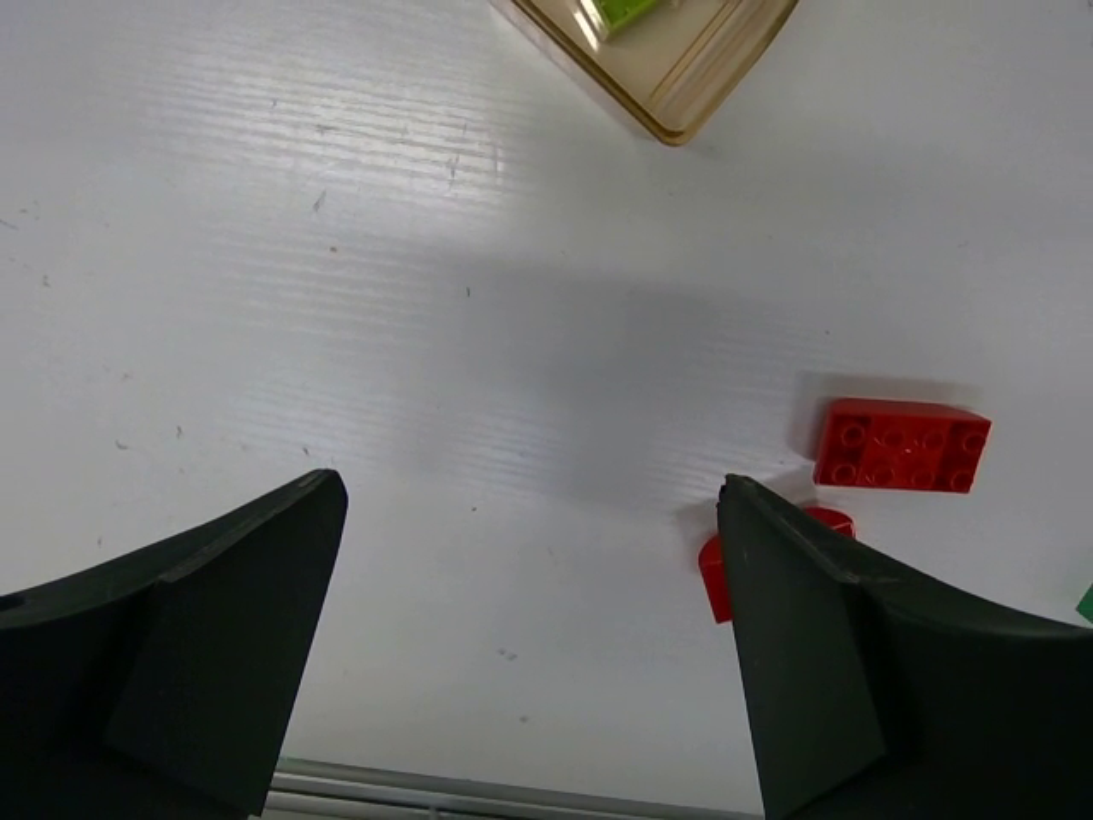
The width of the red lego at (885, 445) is 3 centimetres.
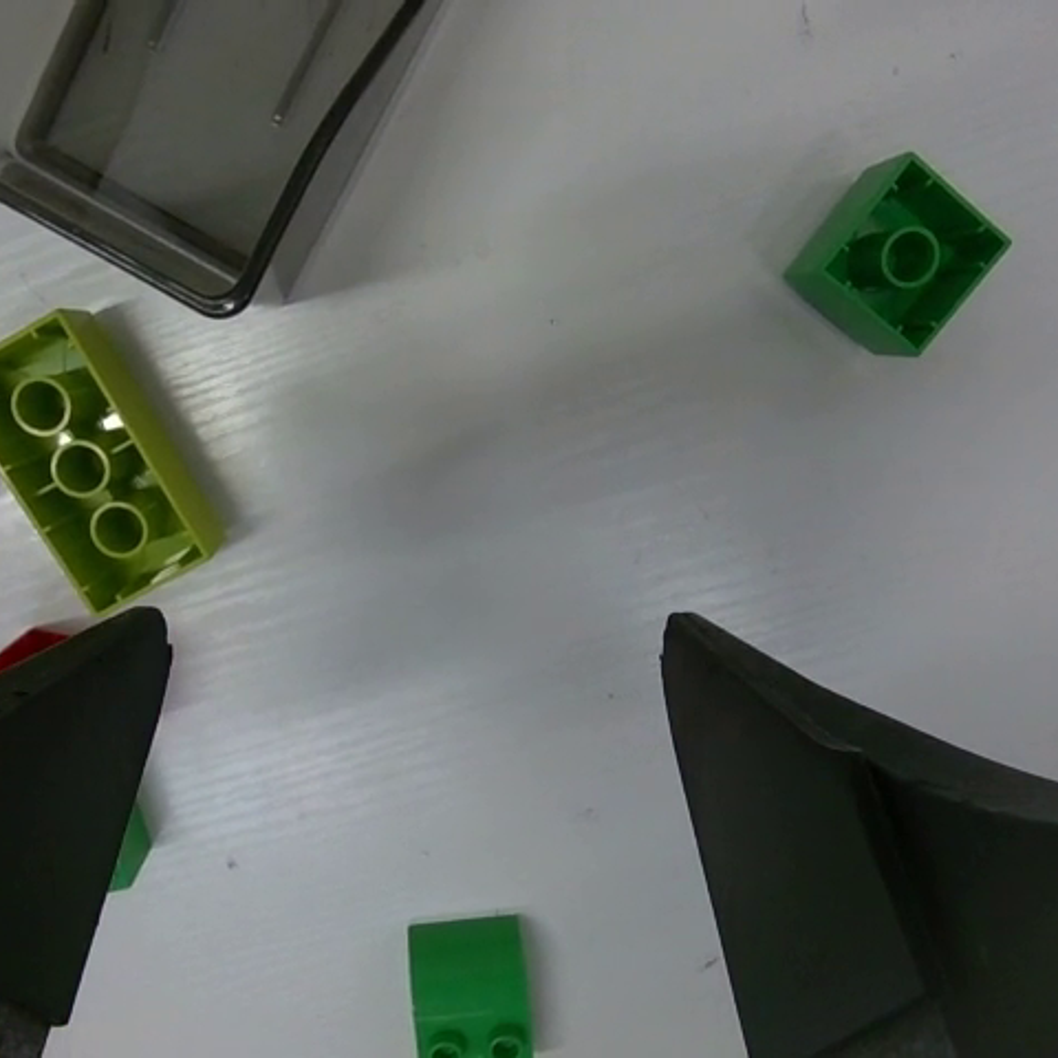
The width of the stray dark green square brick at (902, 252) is 3 centimetres.
